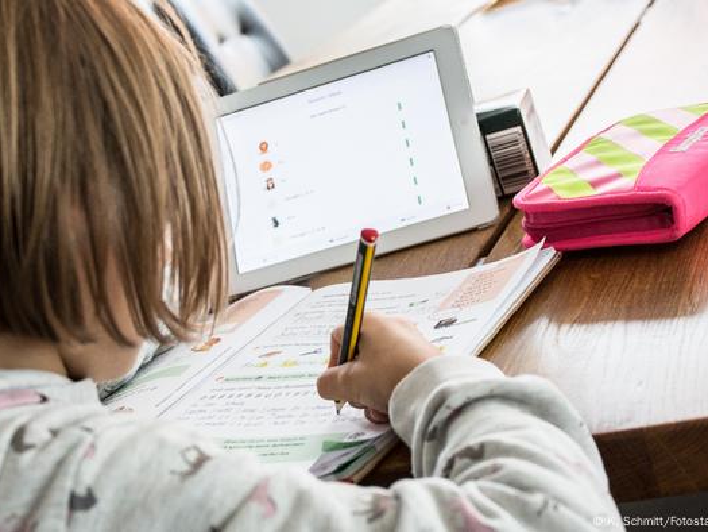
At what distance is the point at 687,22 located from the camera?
173 centimetres

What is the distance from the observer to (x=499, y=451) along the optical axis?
2.01 feet

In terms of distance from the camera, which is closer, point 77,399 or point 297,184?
point 77,399

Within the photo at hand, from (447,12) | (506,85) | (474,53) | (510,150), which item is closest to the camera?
(510,150)

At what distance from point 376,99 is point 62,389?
599mm

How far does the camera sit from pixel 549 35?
6.47 ft

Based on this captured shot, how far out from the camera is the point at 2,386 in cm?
60

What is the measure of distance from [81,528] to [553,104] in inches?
42.8

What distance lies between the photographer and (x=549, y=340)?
80 cm

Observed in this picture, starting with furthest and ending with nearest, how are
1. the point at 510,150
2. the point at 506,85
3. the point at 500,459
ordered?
the point at 506,85, the point at 510,150, the point at 500,459

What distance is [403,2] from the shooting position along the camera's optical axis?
2698mm

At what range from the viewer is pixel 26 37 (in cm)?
61

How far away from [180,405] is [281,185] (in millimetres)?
357

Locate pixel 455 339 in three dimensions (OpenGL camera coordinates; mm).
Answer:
(71, -52, -818)

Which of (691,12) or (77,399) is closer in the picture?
(77,399)

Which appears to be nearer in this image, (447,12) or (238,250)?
(238,250)

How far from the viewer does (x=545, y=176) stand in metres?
1.01

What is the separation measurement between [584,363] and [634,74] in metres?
0.83

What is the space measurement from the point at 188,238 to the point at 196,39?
174 cm

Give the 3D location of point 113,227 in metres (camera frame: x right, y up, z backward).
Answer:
(-0.13, 0.02, -0.62)

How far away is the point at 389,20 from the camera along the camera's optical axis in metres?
2.48

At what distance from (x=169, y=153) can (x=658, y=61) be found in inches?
40.3

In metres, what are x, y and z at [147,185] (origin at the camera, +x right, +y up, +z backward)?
(-0.11, 0.04, -0.63)
